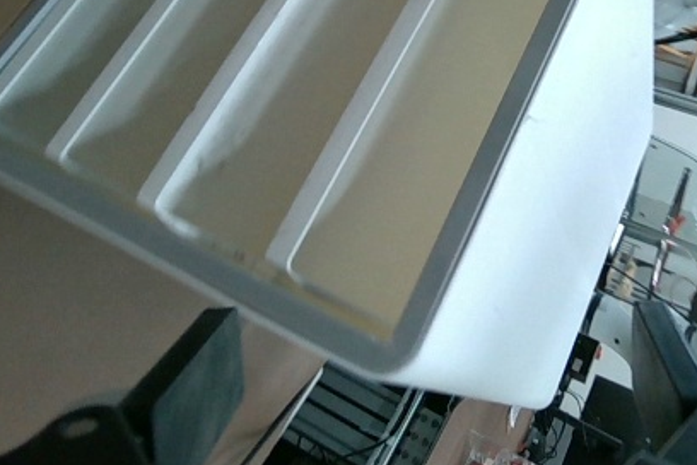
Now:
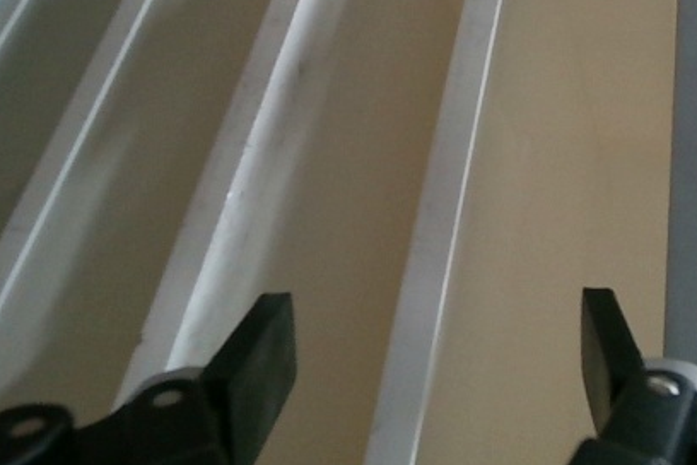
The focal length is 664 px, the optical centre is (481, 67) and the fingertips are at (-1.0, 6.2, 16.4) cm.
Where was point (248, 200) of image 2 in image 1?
[274, 52]
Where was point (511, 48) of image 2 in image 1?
out of view
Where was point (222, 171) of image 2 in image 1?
[260, 27]
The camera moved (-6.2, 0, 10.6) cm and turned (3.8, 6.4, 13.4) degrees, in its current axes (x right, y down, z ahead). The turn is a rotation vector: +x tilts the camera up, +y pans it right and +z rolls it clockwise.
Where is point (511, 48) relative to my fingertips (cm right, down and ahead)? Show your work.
Match in image 1: out of view, so can't triangulate
Depth ~ 21.9 cm
Right of the camera = (x - centre x) * depth / focal length = (511 - 481) * 21.9 / 664 = 1.0 cm
Down from the camera = (y - centre y) * depth / focal length = (48 - 67) * 21.9 / 664 = -0.6 cm
From the fingertips = (right, down, depth) - fingertips = (1.0, -0.6, 21.9) - (-1.0, 6.2, 16.4) = (2.0, -6.8, 5.5) cm
Would the fingertips close on that exact spot? no
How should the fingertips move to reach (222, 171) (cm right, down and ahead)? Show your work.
Match in image 1: (260, 27)
Lens distortion: small
Corrected for the turn = (260, 27) rotated by (-3.8, -6.4, -13.4) degrees = (176, 134)
Shift in x = 176 - 222 = -46 px
Pixels from centre = 176 - 481 = -305 px
Depth = (focal length * move right - pixels from centre * move ahead) / shift = (664 * (-6.2) - (-305) * 10.6) / (-46) = (-4116.8 - (-3233)) / (-46) = -883.8 / (-46) = 19.2 cm
Right of the camera = (x - centre x) * depth / focal length = (222 - 481) * 19.2 / 664 = -7.5 cm
Down from the camera = (y - centre y) * depth / focal length = (171 - 67) * 19.2 / 664 = 3.0 cm
From the fingertips = (right, down, depth) - fingertips = (-7.5, 3.0, 19.2) - (-1.0, 6.2, 16.4) = (-6.5, -3.2, 2.8) cm
Would the fingertips close on that exact spot? no
